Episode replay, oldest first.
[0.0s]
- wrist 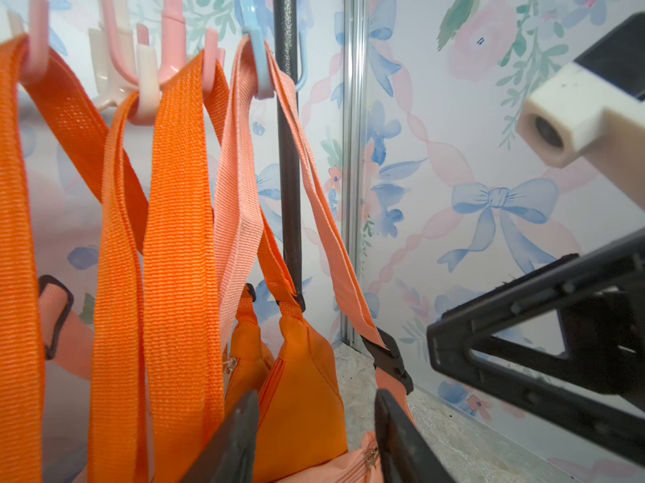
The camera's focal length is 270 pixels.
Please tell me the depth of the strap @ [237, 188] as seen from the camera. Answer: around 13.0 cm
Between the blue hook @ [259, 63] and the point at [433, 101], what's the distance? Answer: around 43.0 cm
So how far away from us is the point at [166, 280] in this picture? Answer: around 11.3 cm
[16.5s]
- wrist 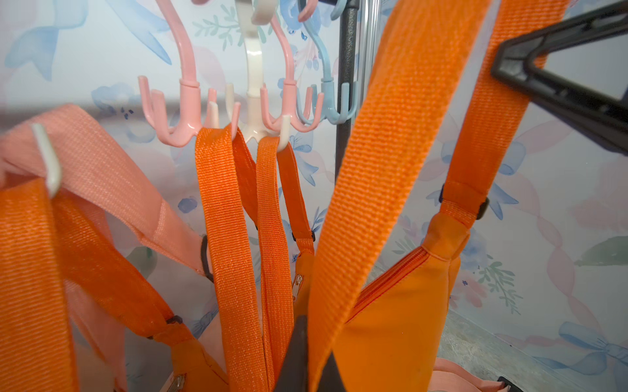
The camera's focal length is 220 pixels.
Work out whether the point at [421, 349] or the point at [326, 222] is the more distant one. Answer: the point at [421, 349]
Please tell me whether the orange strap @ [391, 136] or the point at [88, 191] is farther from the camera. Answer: the point at [88, 191]
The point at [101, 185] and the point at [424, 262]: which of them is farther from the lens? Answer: the point at [424, 262]
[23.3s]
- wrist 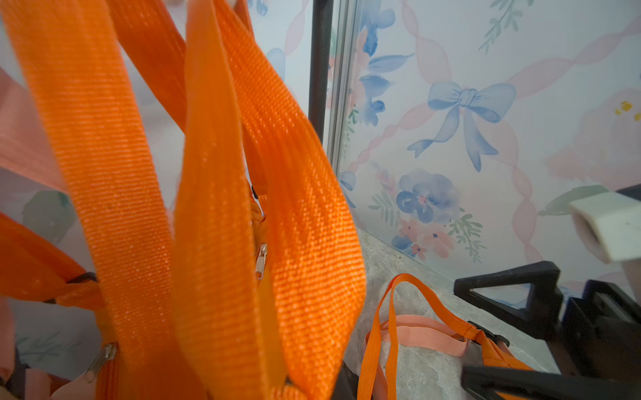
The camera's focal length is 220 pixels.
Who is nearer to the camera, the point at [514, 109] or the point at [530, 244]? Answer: the point at [514, 109]
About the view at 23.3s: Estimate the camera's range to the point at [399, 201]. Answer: around 62.8 cm
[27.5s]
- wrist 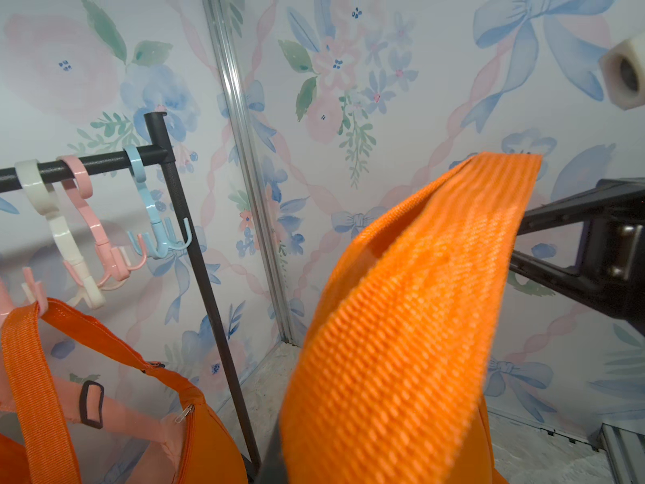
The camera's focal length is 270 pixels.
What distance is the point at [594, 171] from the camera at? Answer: around 41.5 cm
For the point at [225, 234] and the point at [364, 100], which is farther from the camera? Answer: the point at [225, 234]
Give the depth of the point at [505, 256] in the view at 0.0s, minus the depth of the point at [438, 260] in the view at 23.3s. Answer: -16.9 cm
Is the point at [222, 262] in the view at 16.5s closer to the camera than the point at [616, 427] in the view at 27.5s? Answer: yes
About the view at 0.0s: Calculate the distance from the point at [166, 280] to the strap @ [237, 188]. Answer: around 4.9 cm
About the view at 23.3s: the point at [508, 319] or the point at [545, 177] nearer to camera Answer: the point at [508, 319]
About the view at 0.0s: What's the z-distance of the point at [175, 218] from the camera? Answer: around 11.8 cm
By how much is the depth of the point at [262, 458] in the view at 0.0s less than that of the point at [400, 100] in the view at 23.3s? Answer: 29.1 cm
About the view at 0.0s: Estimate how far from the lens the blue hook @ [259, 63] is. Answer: around 14.2 cm
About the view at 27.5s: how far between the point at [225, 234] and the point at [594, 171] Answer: around 68.2 cm
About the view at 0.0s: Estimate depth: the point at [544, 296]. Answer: around 8.9 cm
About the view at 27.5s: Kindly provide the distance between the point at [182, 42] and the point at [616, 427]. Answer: around 108.5 cm
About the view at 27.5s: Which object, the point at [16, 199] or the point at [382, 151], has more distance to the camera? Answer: the point at [382, 151]
